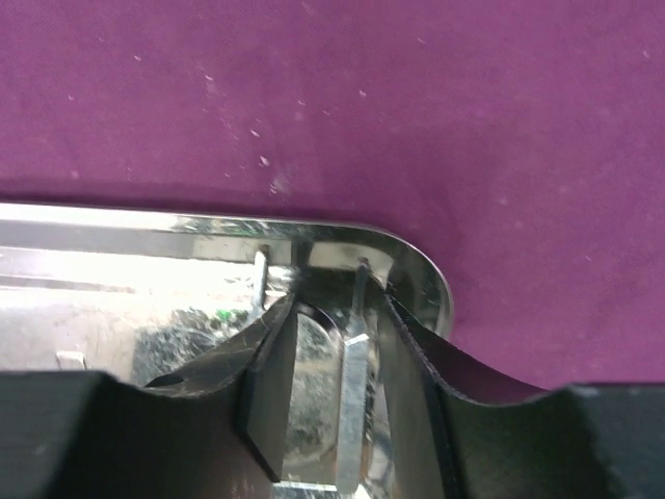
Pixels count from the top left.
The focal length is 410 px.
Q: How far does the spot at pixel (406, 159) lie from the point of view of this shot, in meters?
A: About 0.127 m.
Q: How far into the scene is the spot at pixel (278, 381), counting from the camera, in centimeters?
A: About 10.7 cm.
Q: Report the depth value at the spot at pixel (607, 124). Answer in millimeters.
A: About 118 mm.
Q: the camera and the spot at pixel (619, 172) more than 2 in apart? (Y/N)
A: Y.
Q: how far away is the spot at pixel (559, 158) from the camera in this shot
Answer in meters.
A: About 0.123 m.
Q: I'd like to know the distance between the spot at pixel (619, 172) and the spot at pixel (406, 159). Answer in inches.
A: About 2.5 in.
